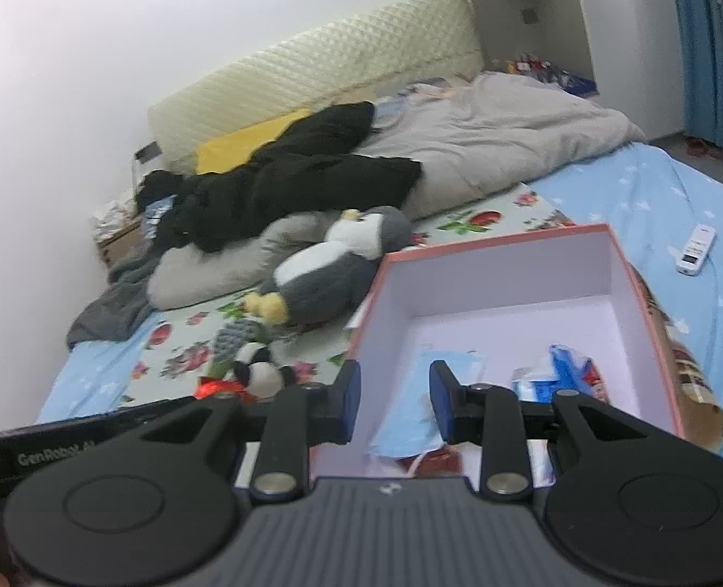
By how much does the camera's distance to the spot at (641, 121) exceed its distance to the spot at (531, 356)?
113.9 cm
